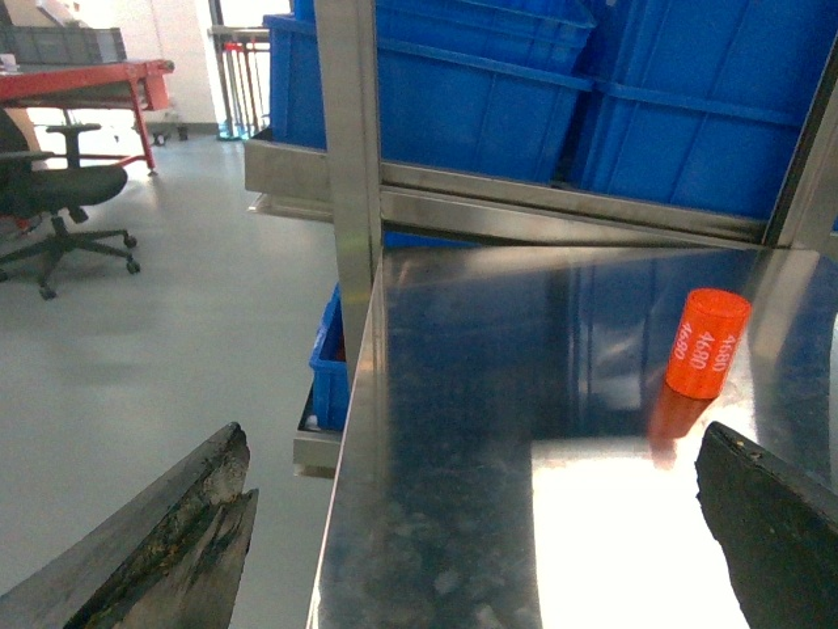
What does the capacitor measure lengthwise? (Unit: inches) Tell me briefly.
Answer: Approximately 3.8 inches.
